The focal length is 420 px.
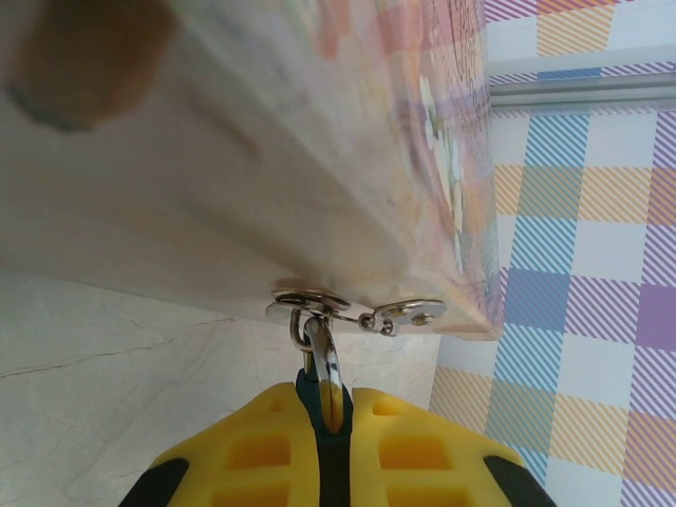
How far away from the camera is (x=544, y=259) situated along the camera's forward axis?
2.120 feet

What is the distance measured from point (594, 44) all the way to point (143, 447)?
28.04 inches

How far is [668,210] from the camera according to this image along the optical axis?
0.591 meters

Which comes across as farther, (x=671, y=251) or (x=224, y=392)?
(x=671, y=251)

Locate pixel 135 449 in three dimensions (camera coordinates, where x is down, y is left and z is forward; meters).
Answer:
(0.074, 0.075, 0.157)

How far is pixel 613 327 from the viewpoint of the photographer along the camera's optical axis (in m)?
0.588

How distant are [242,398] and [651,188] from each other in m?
0.672

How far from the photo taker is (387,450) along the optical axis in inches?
2.71

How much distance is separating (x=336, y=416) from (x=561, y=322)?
2.110ft

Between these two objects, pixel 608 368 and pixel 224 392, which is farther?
pixel 608 368

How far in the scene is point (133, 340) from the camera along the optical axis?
0.151 metres

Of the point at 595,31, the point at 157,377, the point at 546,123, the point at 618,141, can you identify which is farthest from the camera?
the point at 546,123

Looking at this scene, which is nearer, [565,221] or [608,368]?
[608,368]

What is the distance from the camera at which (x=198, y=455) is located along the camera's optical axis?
64 mm

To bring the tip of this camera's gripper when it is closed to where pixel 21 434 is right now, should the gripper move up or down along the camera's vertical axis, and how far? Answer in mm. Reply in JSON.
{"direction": "down", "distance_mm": 18}

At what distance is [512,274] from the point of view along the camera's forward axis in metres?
0.661

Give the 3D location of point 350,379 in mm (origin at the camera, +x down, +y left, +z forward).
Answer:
(100, -15, 331)

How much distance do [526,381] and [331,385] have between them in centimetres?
63.5

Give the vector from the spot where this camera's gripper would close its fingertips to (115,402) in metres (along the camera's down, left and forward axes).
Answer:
(0.018, 0.078, 0.055)

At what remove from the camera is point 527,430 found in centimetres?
60.3

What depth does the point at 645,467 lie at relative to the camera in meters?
0.538

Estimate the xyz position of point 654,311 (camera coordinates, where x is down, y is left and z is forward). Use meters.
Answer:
(0.078, -0.449, 0.571)

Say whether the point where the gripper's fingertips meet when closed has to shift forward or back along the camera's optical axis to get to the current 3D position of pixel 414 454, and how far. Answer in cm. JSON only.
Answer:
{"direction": "back", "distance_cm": 2.2}

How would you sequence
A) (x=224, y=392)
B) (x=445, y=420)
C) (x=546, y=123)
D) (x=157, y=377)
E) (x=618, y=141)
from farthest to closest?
(x=546, y=123), (x=618, y=141), (x=224, y=392), (x=157, y=377), (x=445, y=420)

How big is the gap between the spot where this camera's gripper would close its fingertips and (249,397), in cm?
13.8

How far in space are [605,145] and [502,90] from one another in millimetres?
186

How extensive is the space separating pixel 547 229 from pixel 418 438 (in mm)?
673
